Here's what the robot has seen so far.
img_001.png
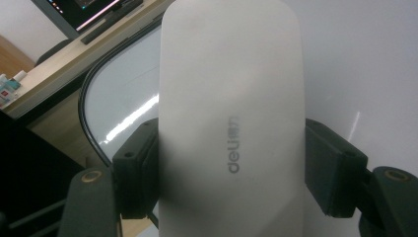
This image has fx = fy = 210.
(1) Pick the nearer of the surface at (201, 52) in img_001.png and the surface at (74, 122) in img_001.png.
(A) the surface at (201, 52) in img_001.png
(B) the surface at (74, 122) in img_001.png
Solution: A
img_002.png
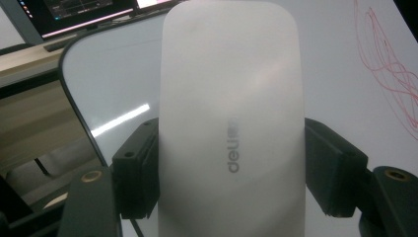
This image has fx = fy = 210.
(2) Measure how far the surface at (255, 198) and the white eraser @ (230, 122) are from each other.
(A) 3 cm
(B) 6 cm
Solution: A
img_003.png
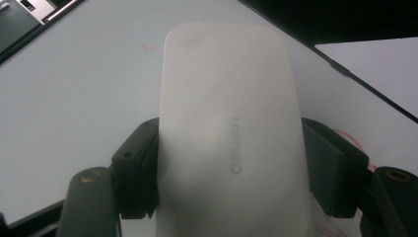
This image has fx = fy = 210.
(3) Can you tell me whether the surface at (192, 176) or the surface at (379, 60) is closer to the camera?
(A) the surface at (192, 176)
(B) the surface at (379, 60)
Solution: A
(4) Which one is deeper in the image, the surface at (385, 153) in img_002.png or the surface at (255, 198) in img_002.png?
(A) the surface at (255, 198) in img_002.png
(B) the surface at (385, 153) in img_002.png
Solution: B
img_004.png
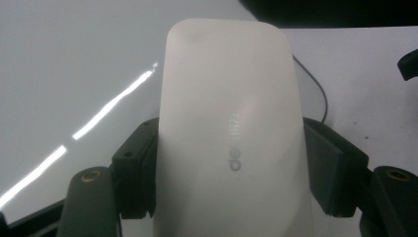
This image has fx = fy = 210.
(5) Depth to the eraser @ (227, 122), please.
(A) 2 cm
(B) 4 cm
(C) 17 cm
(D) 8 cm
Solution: D
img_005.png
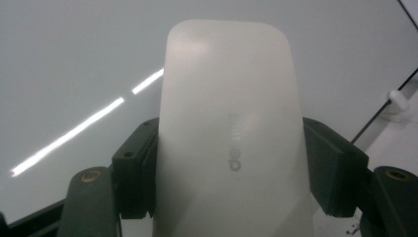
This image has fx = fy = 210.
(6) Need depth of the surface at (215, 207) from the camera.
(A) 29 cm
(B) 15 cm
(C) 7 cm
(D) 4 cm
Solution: C
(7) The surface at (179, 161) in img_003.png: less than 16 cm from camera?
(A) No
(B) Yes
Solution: B
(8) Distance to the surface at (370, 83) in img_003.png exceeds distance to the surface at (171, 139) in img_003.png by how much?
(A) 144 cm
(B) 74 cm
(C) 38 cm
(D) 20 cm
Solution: D
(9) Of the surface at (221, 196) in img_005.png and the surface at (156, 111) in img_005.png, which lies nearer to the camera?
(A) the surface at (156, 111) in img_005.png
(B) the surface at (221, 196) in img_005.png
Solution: B
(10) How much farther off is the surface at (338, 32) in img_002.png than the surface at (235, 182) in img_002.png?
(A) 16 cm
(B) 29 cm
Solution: A
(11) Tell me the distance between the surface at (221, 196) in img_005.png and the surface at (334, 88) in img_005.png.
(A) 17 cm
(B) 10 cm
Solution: A
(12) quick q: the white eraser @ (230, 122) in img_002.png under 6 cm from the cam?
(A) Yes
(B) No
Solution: B
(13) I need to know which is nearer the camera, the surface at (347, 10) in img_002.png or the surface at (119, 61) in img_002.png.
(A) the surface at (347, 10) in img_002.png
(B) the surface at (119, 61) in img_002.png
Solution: B
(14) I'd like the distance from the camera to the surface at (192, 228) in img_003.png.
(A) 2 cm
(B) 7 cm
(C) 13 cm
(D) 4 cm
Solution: B
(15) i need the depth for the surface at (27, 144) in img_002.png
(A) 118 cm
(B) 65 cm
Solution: A
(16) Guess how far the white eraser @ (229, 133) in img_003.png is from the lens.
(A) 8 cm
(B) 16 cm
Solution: A
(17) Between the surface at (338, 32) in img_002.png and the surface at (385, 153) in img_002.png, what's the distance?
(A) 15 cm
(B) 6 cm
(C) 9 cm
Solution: A
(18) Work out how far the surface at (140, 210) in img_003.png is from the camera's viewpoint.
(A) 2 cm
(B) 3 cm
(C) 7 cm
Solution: C
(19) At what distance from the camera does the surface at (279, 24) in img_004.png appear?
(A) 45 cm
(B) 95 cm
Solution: A
